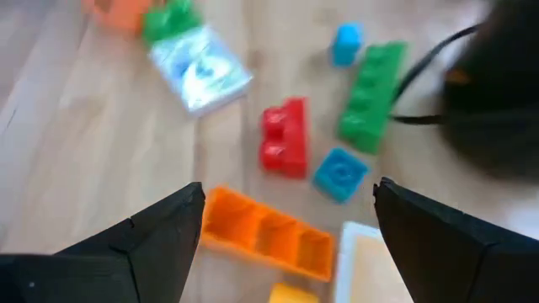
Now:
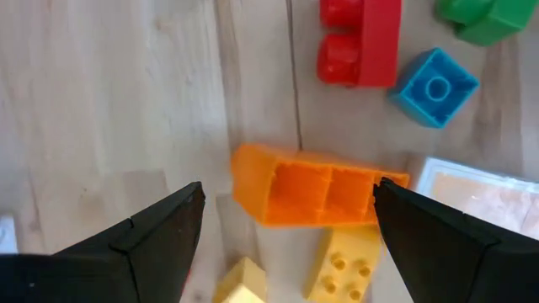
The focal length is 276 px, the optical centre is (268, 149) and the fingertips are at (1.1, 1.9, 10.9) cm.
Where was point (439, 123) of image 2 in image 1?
[347, 193]
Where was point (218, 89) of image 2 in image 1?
[189, 177]
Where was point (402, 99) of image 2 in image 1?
[320, 176]
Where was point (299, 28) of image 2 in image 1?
[249, 140]
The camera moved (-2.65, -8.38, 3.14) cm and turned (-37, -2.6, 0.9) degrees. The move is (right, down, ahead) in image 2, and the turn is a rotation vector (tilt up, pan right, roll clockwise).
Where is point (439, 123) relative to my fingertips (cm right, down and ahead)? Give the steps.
Match in image 1: (347, 193)
Lens distortion: small
With the camera's turn undone = (347, 193) rotated by (37, 2.6, -0.9) degrees = (371, 0)
Parallax in y = 0 - 123 = -123 px
Pixels from centre = 0 - 149 = -149 px
Depth = (focal length · move down - pixels from centre · move ahead) / parallax = (276 · (-8.38) - (-149) · 3.14) / (-123) = (-2312.88 - (-467.86)) / (-123) = -1845.02 / (-123) = 15.0 cm
Right of the camera = (x - centre x) · depth / focal length = (439 - 268) · 15.0 / 276 = 9.3 cm
Down from the camera = (y - centre y) · depth / focal length = (123 - 149) · 15.0 / 276 = -1.4 cm
From the fingertips = (right, down, depth) - fingertips = (9.3, -1.4, 15.0) - (1.1, 1.9, 10.9) = (8.2, -3.3, 4.1) cm
Would closing now pinch that exact spot? no
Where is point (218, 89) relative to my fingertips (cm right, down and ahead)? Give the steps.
Match in image 1: (189, 177)
Lens distortion: small
With the camera's turn undone = (189, 177) rotated by (37, 2.6, -0.9) degrees = (190, -16)
Parallax in y = -16 - 89 = -105 px
Pixels from centre = -16 - 149 = -165 px
Depth = (focal length · move down - pixels from centre · move ahead) / parallax = (276 · (-8.38) - (-165) · 3.14) / (-105) = (-2312.88 - (-518.1)) / (-105) = -1794.78 / (-105) = 17.1 cm
Right of the camera = (x - centre x) · depth / focal length = (218 - 268) · 17.1 / 276 = -3.1 cm
Down from the camera = (y - centre y) · depth / focal length = (89 - 149) · 17.1 / 276 = -3.7 cm
From the fingertips = (right, down, depth) - fingertips = (-3.1, -3.7, 17.1) - (1.1, 1.9, 10.9) = (-4.2, -5.6, 6.2) cm
Would closing now pinch that exact spot? no
